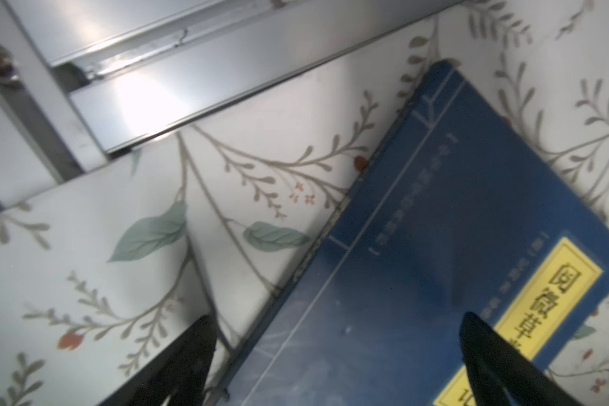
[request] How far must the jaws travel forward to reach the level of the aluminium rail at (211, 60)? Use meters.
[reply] 0.026m.
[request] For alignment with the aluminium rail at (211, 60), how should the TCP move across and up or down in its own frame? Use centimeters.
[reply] Left by 4.0cm, up by 8.6cm.
